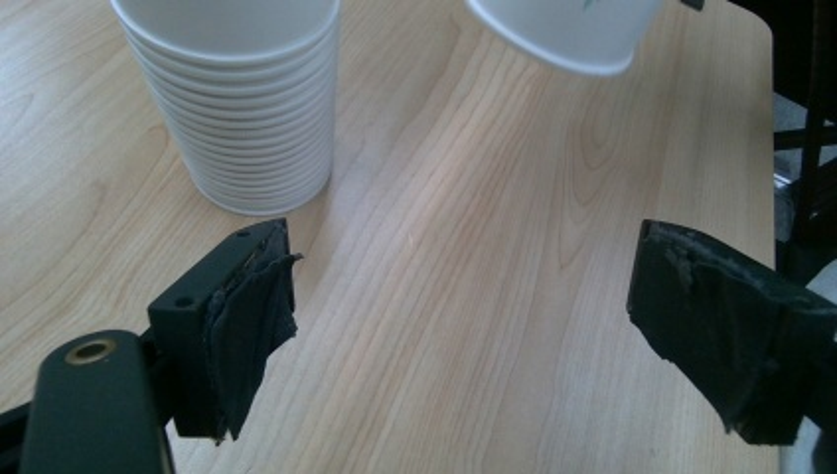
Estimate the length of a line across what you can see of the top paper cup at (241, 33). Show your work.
True size ≈ 5.6 cm
Edge pixels: (133, 33), (322, 33)
Size in the image = 322 - 133 = 189 px
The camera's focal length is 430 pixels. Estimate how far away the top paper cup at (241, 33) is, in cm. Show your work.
Depth = focal length · true size / size in the image = 430 · 5.6 / 189 = 12.7 cm
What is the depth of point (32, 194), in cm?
19.3
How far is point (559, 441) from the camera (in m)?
0.19
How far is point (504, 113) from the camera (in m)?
0.28
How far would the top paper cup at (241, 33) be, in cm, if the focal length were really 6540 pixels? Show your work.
Depth = focal length · true size / size in the image = 6540 · 5.6 / 189 = 193.8 cm
